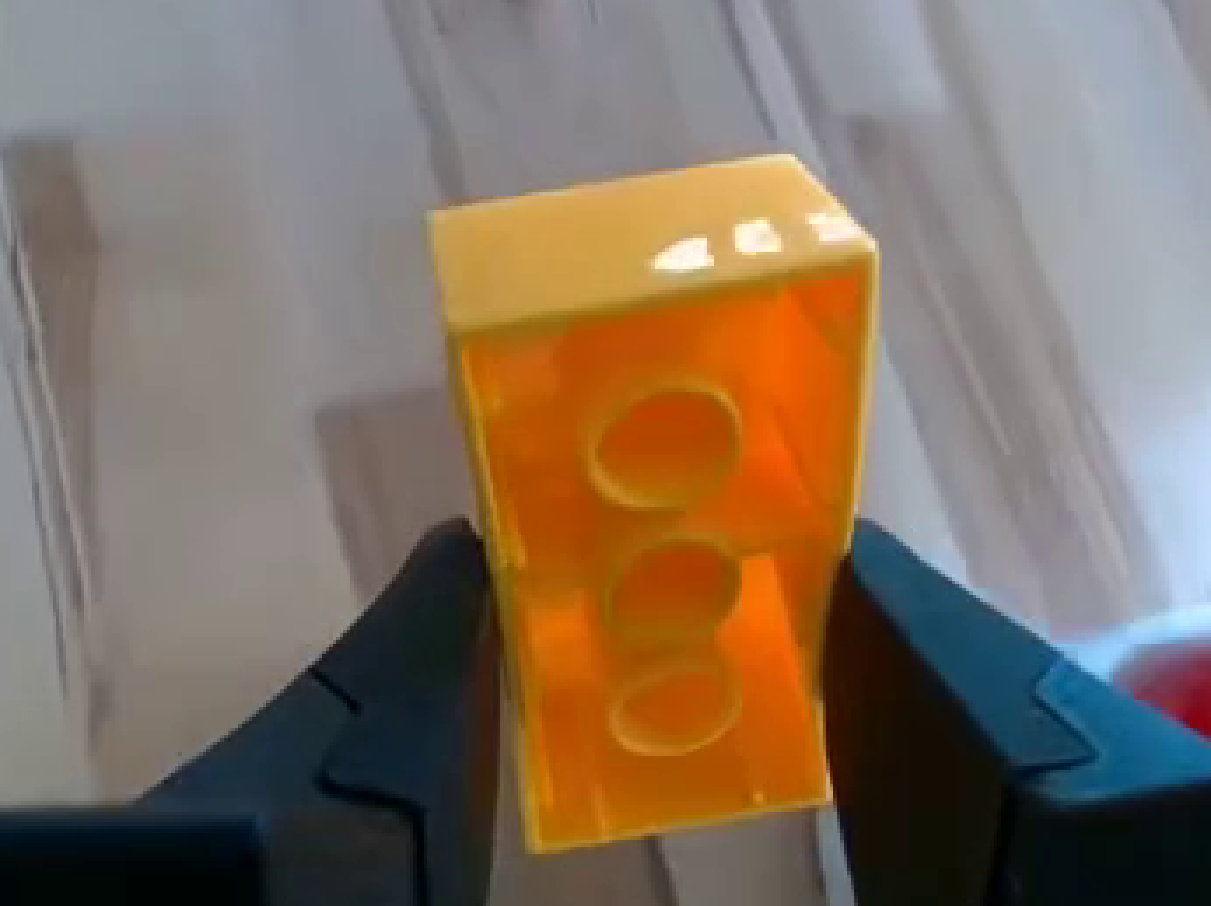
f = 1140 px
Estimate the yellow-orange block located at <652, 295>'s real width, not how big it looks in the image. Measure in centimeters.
3.0 centimeters
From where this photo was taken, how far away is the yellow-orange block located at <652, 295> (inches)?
3.3 inches
